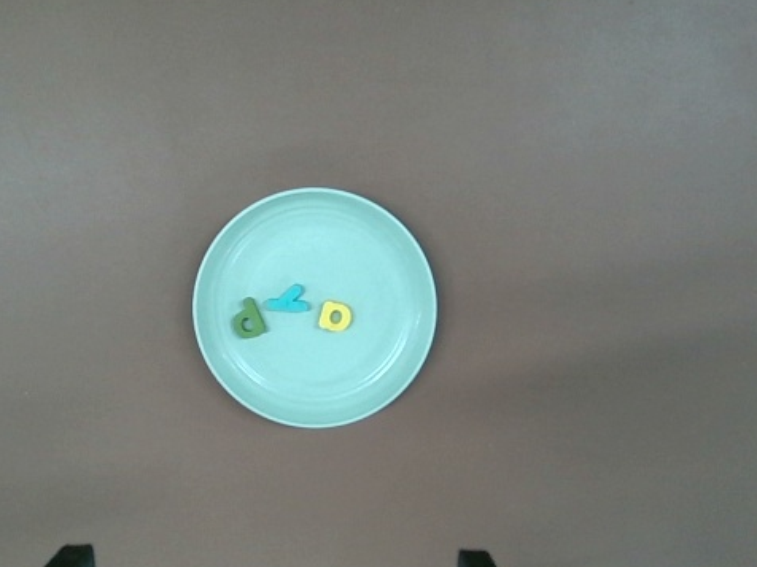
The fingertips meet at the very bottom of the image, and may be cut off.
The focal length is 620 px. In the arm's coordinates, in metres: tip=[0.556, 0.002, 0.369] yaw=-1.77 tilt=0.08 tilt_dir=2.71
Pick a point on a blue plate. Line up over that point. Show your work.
Blue plate: pixel (315, 305)
Going straight down, the gripper lands at: (312, 326)
Offset right in the image ≈ 0.003 m
Offset up in the image ≈ 0.018 m
Image right, in the arm's axes = (cos(yaw), sin(yaw)) = (cos(-1.77), sin(-1.77)) = (-0.198, -0.980)
Image up, in the arm's axes = (-sin(yaw), cos(yaw)) = (0.980, -0.198)
Move = offset right × image right + offset up × image up = 0.003 × (-0.198, -0.980) + 0.018 × (0.980, -0.198) = (0.017, -0.007) m
New position = tip + move = (0.556, 0.002) + (0.017, -0.007) = (0.573, -0.005) m
Length of the move = √(0.017² + (-0.007)²) = 0.018 m
Lined up already (within 0.02 m)? 0.018 < 0.02, so yes
